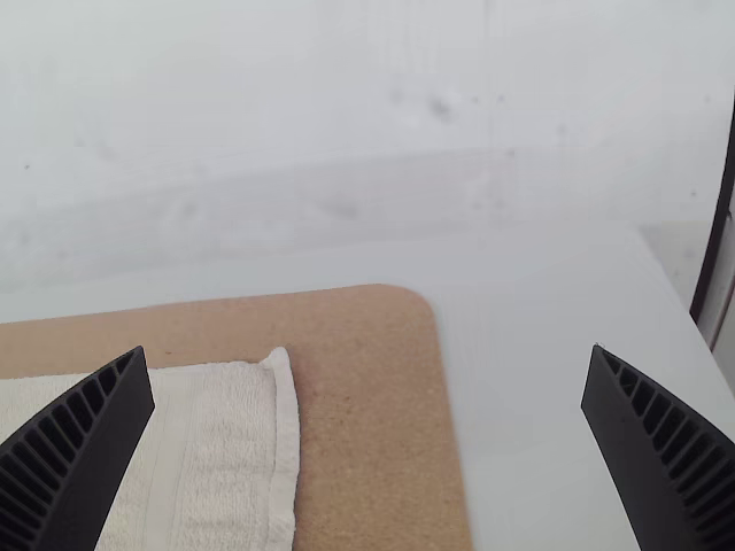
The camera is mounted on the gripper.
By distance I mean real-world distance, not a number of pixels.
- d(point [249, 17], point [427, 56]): 19.8 centimeters.
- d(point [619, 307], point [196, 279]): 31.5 centimeters.
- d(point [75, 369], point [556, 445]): 32.8 centimeters.
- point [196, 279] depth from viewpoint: 47.8 centimeters.
